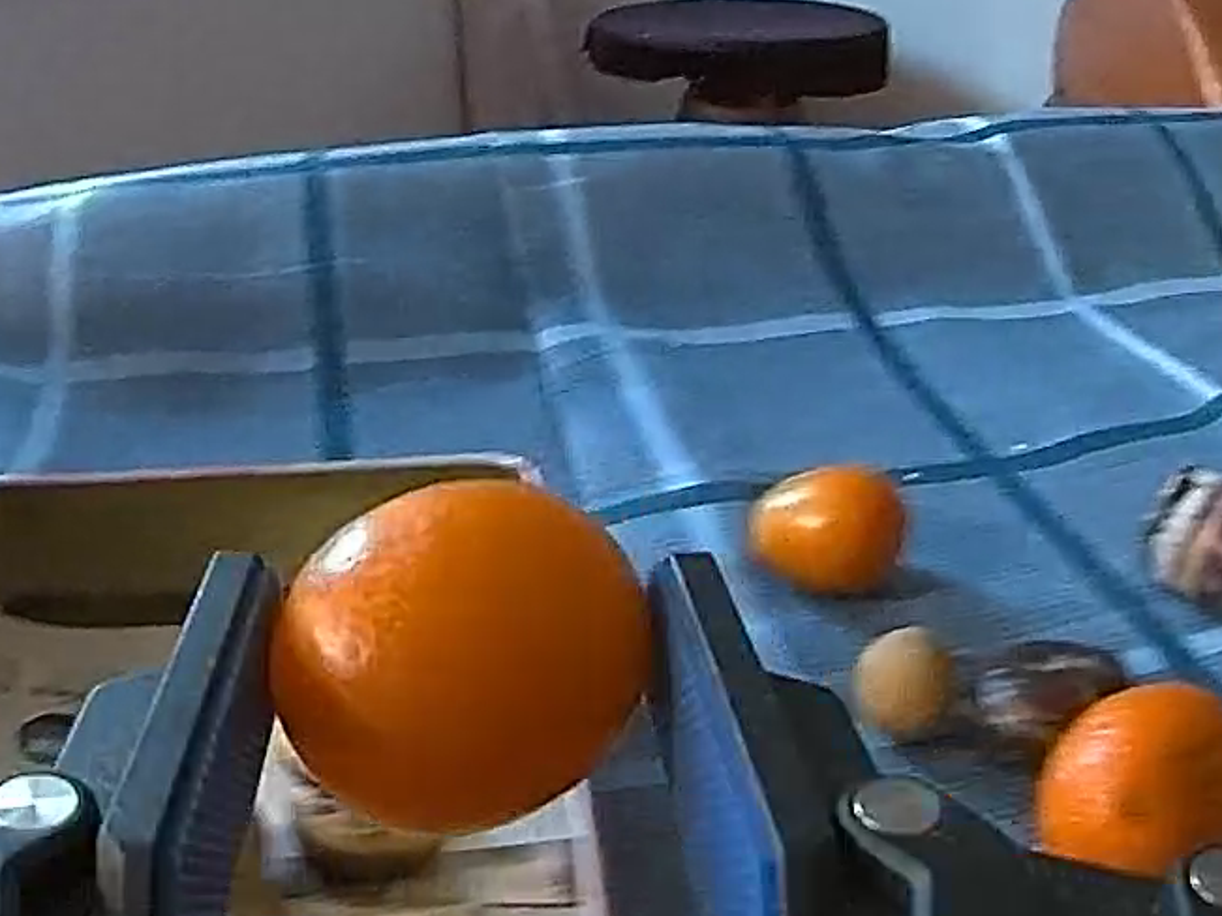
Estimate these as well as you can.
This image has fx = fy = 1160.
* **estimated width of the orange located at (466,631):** 3.7 cm
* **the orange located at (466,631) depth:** 10.1 cm
